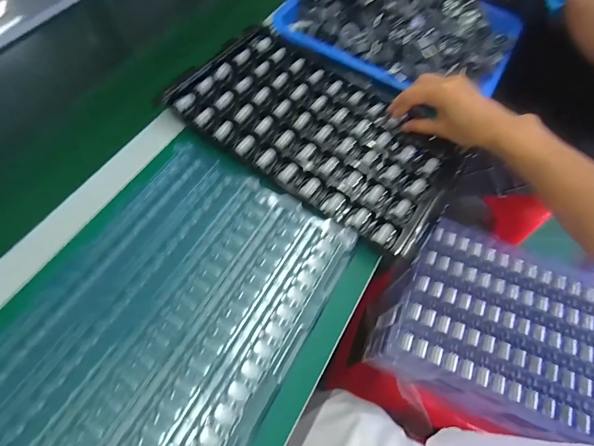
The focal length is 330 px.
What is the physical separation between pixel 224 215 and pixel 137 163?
0.143m

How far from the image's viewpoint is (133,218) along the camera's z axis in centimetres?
35.5

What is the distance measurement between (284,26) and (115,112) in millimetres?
476

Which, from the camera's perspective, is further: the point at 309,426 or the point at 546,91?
the point at 546,91

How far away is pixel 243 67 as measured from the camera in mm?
452

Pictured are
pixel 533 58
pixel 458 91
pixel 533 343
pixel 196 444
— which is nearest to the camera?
pixel 196 444

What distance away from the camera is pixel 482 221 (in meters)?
0.808

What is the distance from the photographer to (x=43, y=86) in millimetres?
636

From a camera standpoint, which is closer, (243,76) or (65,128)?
(243,76)

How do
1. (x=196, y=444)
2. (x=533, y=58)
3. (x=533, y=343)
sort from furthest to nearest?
(x=533, y=58), (x=533, y=343), (x=196, y=444)

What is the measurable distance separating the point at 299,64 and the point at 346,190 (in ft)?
0.693

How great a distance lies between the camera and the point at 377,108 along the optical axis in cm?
43.5

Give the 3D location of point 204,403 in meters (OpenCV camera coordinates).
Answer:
(-0.078, 0.153, 0.280)

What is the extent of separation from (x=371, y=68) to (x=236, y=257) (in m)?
0.317

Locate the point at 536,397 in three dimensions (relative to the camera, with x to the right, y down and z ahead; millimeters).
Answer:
(294, 214, 404)

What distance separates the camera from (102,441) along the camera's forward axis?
266mm

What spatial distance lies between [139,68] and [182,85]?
0.445 meters

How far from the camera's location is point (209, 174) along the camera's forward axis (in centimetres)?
37.8

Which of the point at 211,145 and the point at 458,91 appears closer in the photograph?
the point at 458,91

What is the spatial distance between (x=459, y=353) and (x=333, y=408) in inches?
7.48

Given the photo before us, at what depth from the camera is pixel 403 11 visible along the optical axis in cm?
44.2

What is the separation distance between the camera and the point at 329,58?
46.4 cm

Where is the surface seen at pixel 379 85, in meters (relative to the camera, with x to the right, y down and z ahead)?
(0.112, -0.187, 0.449)
